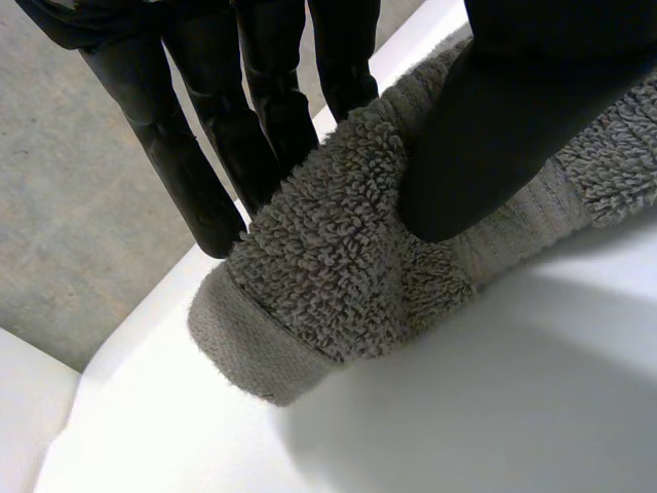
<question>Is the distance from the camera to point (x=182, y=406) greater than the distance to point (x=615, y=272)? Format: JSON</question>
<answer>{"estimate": true}</answer>
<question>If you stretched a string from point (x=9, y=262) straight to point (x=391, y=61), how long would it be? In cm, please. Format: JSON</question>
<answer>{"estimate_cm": 49.2}</answer>
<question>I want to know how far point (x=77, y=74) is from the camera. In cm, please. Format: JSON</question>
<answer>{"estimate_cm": 44.7}</answer>
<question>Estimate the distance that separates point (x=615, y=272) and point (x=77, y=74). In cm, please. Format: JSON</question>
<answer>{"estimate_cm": 53.5}</answer>
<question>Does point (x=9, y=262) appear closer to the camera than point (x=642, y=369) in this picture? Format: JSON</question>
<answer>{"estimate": false}</answer>
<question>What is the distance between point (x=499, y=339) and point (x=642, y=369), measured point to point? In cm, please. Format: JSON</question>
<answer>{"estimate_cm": 3.3}</answer>
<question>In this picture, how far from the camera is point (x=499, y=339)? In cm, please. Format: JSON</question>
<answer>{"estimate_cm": 11.1}</answer>
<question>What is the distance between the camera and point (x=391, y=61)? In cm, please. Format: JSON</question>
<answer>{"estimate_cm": 47.0}</answer>
